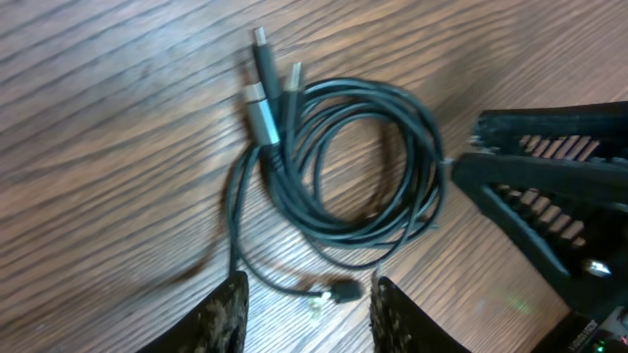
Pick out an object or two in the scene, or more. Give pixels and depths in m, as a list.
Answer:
- small plug (340,292): 0.210 m
- coil (355,168): 0.201 m

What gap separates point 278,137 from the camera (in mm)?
153

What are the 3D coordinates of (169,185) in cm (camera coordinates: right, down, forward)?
(-7.2, 0.4, 15.7)

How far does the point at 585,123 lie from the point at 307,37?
143mm

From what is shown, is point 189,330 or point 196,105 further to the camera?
point 196,105

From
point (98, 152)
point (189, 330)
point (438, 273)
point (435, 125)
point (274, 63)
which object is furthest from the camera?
point (438, 273)

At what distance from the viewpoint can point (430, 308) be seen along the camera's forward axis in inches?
10.02

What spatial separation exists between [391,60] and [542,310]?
0.311 meters

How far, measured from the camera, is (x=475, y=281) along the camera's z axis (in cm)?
27.3

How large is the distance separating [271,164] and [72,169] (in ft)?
0.294

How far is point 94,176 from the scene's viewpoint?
14.3cm

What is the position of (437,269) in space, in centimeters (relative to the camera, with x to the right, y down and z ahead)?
(9.6, 7.2, 25.0)

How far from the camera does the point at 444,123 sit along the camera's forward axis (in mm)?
226

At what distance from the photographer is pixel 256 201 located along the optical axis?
0.178m

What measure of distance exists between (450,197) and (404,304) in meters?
0.188

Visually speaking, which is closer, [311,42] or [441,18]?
[311,42]

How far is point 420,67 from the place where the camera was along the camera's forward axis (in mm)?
209

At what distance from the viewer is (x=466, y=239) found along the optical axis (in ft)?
0.847
